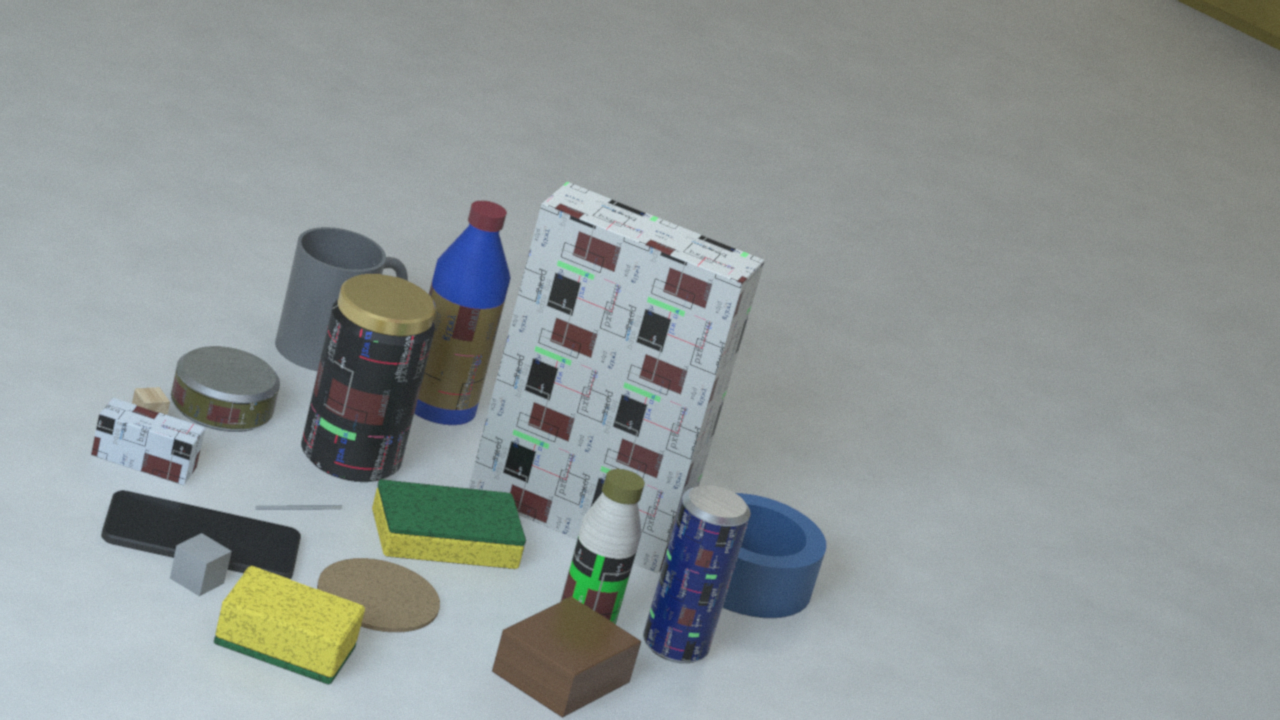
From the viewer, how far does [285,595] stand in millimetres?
2671

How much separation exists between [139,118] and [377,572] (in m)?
0.761

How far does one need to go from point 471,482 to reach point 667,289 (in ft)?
0.835

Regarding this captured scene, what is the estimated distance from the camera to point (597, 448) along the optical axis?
113.34 inches

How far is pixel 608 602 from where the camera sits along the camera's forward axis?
2.764 m

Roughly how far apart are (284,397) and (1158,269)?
1.050 meters

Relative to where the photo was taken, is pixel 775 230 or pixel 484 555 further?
pixel 775 230

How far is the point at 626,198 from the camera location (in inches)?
137.72

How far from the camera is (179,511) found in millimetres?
2794

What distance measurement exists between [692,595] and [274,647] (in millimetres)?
327

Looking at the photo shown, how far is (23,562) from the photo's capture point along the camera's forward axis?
2.695m

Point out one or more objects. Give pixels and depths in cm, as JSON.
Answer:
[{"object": "bottle", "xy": [607, 546], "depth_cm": 273.8}]

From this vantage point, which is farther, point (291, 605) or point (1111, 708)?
point (1111, 708)

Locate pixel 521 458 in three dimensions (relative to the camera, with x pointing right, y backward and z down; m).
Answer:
(-0.095, -2.908, 0.079)

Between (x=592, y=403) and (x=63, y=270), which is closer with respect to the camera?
(x=592, y=403)

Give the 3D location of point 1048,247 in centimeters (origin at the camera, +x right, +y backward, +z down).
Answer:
(40.8, -363.7, -11.2)

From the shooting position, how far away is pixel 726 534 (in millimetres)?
2736

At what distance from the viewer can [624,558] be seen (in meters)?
2.747
